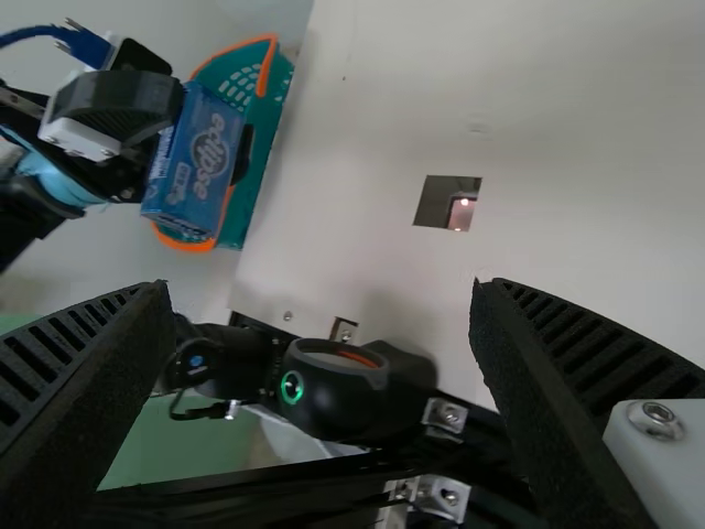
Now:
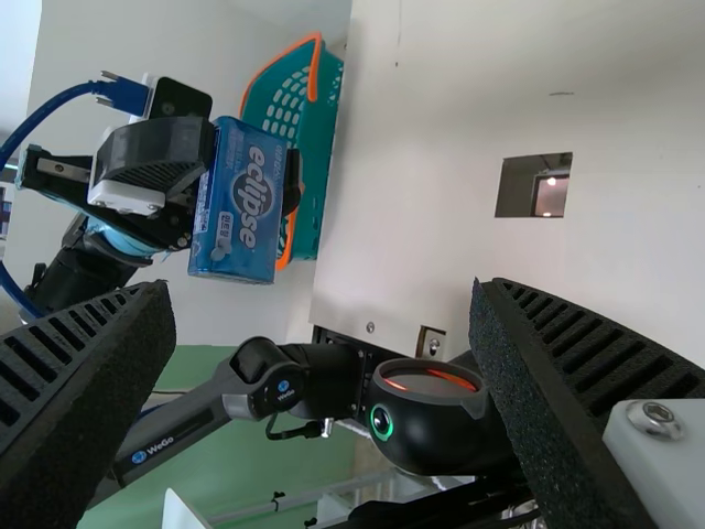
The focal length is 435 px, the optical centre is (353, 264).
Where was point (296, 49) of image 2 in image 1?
[251, 44]
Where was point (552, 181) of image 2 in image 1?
[465, 202]
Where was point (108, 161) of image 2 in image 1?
[68, 101]
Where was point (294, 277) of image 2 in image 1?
[217, 264]
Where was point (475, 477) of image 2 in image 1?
[369, 449]
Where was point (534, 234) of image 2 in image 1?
[446, 243]
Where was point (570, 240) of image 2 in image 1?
[471, 252]
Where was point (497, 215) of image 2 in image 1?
[415, 223]
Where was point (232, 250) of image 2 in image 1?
[185, 198]
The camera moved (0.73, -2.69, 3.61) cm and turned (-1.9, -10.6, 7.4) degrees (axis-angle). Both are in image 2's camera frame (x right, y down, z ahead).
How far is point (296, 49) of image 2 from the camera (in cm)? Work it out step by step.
In image 1: (251, 44)
Lens distortion: small
Corrected for the turn = (251, 44) rotated by (1.9, 10.6, -7.4) degrees = (304, 43)
Disparity in x = 304 - 296 = 8 px, too small to triangulate
Depth ~ 74.4 cm
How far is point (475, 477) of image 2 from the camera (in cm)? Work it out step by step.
In image 1: (369, 449)
Lens distortion: small
Corrected for the turn = (369, 449) rotated by (1.9, 10.6, -7.4) degrees = (474, 428)
Disparity in y = 428 - 477 = -49 px
Pixels from centre = 428 - 264 = 164 px
Depth = (focal length * move down - pixels from centre * move ahead) / disparity = (435 * (-2.69) - 164 * 3.61) / (-49) = (-1170.15 - 592.04) / (-49) = -1762.19 / (-49) = 36.0 cm
